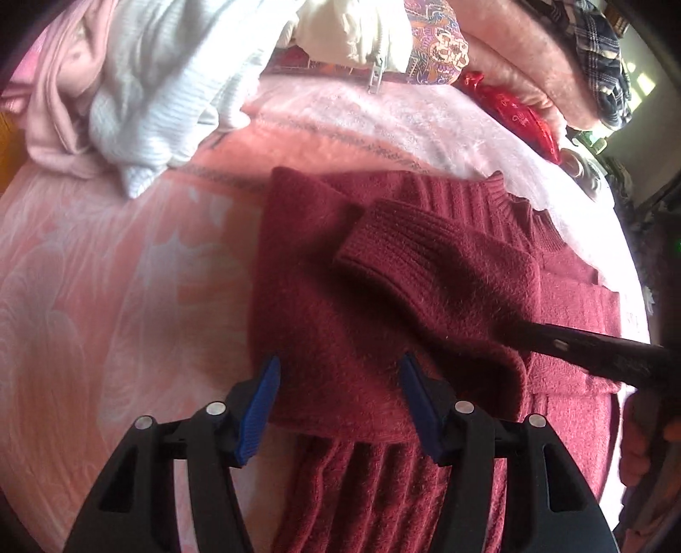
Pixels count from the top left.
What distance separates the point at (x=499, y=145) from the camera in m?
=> 0.337
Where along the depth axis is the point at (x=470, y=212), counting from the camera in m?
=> 0.226
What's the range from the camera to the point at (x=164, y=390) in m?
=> 0.132
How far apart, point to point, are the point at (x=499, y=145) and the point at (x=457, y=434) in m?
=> 0.465
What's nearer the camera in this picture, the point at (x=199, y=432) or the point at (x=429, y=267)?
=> point at (x=199, y=432)
